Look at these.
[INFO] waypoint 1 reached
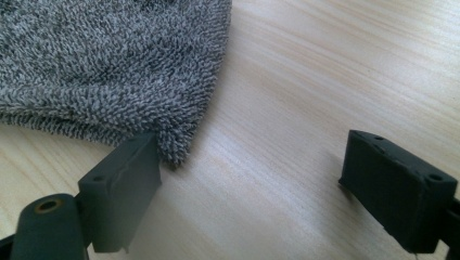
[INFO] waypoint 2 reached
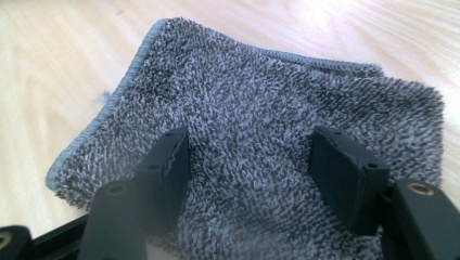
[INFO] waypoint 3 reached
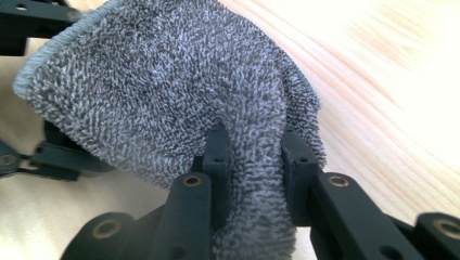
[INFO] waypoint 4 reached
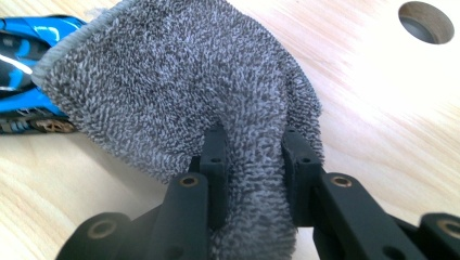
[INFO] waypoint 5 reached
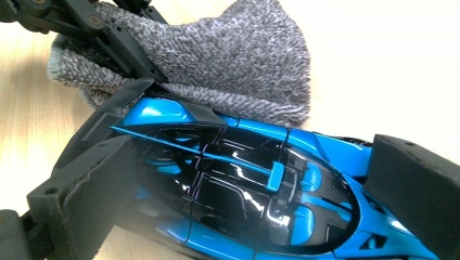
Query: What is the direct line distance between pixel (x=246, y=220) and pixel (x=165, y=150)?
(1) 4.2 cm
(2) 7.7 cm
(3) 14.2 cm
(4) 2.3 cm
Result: (1)
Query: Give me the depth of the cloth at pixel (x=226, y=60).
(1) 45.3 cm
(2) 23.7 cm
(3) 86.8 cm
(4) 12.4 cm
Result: (4)
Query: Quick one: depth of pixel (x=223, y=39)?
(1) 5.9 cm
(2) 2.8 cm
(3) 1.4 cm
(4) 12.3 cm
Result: (4)
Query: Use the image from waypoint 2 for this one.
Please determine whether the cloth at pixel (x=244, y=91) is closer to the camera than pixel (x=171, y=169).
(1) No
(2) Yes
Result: (1)
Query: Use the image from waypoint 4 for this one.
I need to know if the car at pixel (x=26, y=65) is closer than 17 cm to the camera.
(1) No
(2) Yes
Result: (2)
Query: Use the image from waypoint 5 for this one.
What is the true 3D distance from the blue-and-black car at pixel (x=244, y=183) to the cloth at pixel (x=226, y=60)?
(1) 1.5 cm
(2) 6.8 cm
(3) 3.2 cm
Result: (2)
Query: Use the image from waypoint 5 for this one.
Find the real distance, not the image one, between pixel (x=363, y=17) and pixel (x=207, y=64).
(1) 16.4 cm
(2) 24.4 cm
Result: (1)
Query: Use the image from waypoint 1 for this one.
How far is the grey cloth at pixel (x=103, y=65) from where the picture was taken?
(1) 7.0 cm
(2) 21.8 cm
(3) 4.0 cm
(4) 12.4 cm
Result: (4)
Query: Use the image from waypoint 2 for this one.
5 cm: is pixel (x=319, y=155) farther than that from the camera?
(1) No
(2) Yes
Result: (2)
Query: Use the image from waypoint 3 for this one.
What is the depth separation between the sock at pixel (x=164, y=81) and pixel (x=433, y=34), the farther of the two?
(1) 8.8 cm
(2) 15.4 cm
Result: (1)
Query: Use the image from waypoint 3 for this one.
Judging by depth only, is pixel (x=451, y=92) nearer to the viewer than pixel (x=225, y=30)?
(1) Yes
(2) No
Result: (2)
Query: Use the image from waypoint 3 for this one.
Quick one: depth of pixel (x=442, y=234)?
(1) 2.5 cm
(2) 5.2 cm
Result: (2)
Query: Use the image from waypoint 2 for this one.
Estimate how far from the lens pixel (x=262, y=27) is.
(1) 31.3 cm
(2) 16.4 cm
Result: (2)
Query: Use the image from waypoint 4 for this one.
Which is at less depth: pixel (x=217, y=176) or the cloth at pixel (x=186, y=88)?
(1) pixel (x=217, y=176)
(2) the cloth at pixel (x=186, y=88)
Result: (1)
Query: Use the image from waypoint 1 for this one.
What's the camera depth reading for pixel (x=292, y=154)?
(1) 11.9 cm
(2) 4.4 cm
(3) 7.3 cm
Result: (1)
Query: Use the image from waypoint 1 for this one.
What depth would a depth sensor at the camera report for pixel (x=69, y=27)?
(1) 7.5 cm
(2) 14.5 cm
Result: (2)
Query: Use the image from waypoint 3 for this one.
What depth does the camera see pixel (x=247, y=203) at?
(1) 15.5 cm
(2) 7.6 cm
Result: (2)
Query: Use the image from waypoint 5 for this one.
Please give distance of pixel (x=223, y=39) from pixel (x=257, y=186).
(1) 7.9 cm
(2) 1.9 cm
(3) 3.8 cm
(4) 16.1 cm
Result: (1)
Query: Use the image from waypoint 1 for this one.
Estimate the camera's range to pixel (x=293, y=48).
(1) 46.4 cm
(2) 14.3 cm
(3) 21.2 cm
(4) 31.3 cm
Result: (2)
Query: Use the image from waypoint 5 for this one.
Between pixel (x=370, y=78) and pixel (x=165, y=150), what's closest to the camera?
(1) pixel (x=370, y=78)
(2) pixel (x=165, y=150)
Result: (2)
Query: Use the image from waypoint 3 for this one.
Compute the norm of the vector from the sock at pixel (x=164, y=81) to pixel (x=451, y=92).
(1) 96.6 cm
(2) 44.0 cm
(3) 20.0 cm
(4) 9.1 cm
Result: (3)
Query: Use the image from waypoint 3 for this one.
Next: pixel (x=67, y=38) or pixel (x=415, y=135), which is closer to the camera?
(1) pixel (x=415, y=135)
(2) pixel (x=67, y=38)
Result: (2)
